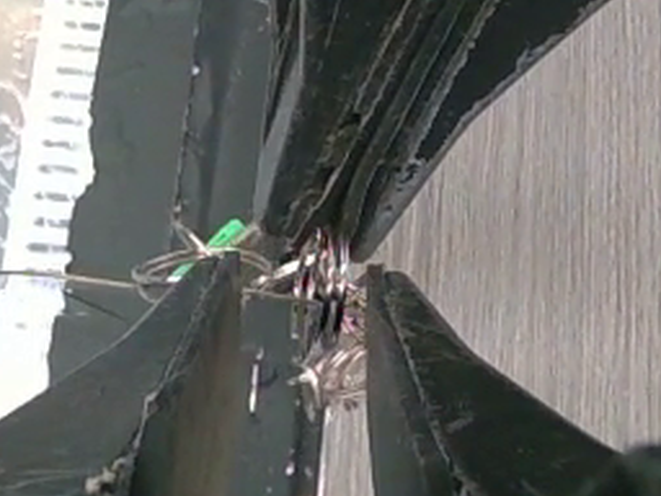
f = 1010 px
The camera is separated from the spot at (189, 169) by 43.0cm.
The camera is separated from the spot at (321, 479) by 41.7cm.
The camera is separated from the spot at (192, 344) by 10.9cm.
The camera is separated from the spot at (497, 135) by 44.5cm.
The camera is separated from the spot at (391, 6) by 11.2cm.
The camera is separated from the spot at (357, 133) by 13.1cm.
